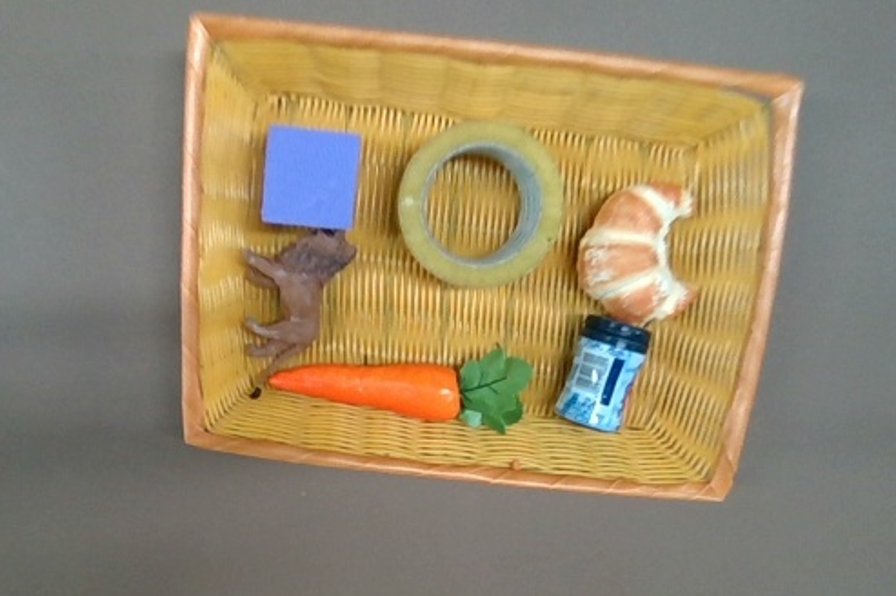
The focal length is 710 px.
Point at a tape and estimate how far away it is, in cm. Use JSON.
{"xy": [502, 142], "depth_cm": 46.3}
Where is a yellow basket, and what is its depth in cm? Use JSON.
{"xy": [620, 120], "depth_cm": 48.4}
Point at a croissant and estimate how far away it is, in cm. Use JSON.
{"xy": [624, 269], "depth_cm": 48.0}
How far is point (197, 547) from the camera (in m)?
0.571
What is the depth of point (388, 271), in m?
0.527
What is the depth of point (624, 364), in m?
0.494
